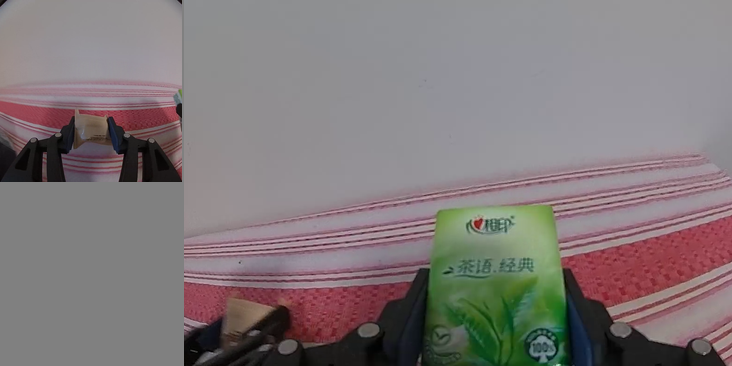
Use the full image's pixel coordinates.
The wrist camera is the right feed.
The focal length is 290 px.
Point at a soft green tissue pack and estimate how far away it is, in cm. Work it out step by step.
Position in the image: (496, 295)
Edge pixels: (427, 294), (565, 289)
Apparent span = √((565 − 427)² + (294 − 289)²) = 138 px
Physical span ≈ 4.8 cm
Distance from the camera = focal length × physical span ÷ apparent span = 290 × 4.8 ÷ 138 = 10.1 cm
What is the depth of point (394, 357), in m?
0.067
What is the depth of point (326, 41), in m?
0.196
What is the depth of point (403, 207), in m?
0.287
